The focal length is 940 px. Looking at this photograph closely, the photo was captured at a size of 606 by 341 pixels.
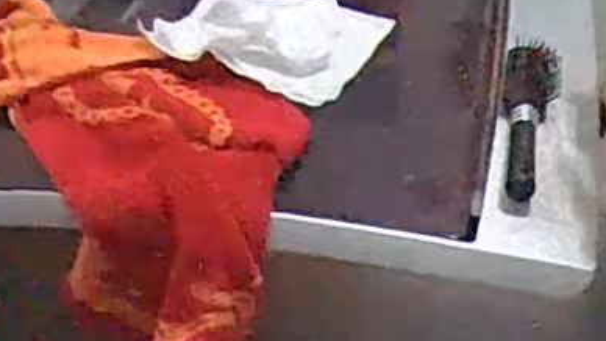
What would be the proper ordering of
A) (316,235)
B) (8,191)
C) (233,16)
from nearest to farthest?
(316,235) < (8,191) < (233,16)

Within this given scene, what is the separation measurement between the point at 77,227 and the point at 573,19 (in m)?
0.671

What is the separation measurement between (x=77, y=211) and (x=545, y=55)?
410 millimetres

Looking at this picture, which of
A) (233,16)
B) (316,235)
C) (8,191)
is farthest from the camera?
(233,16)

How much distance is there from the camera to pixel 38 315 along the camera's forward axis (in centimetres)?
69.7

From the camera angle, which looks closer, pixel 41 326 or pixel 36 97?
pixel 41 326

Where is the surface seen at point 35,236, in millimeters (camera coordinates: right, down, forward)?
(-198, 49, 706)

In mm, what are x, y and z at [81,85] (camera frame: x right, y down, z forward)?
(-181, -70, 780)

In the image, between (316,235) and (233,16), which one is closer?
(316,235)

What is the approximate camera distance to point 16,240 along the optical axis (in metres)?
0.705

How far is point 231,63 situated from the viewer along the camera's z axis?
780mm

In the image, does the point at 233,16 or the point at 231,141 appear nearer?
the point at 231,141

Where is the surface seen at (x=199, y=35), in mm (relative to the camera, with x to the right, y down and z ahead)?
(-89, -116, 809)

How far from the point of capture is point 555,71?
0.791 metres

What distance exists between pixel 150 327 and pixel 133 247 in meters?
0.060

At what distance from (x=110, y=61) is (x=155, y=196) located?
0.150 meters

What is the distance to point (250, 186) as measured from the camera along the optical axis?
0.680 metres

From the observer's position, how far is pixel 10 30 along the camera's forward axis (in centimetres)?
85.7

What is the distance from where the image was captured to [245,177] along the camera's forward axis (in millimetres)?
682

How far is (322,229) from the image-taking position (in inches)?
25.69

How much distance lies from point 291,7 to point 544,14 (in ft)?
1.272

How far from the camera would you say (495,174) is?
2.301ft

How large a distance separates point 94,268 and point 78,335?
0.166 ft
